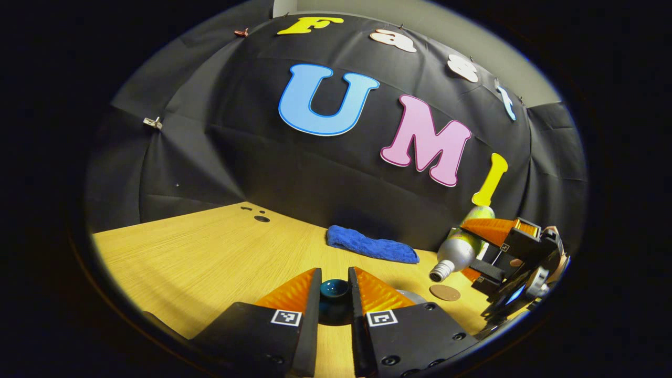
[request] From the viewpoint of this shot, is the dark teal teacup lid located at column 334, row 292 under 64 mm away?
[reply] Nope
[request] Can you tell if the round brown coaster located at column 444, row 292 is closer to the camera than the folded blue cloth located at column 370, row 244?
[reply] Yep
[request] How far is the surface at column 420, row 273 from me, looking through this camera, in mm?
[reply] 440 mm
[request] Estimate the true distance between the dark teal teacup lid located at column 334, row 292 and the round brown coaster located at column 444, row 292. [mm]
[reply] 418 mm
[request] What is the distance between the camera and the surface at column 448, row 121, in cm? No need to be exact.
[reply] 60 cm
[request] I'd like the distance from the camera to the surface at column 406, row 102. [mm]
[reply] 581 mm
